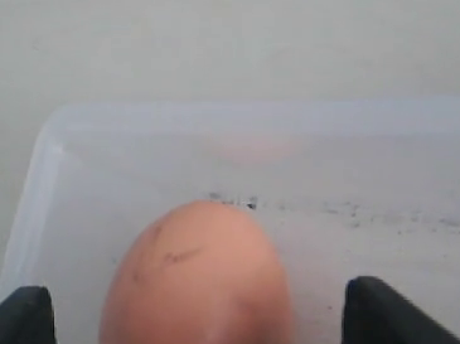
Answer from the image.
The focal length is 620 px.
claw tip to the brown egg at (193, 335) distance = 0.2cm
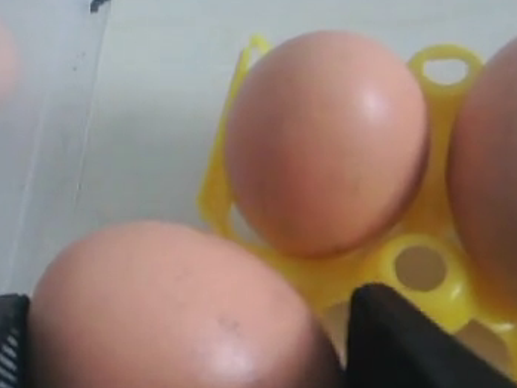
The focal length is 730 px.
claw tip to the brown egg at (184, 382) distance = 2.4cm
